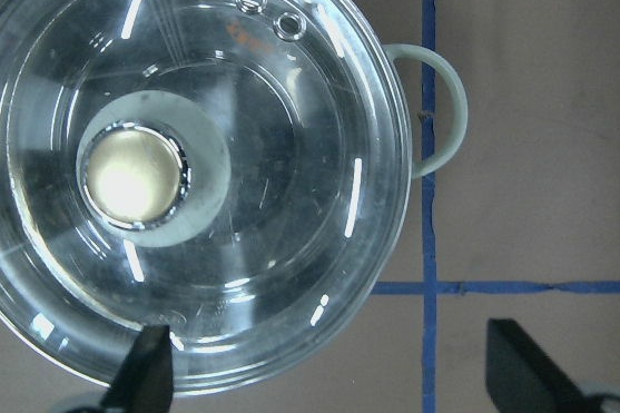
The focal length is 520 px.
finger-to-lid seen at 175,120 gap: 10.9 centimetres
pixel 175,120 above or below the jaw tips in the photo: above
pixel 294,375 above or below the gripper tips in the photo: below
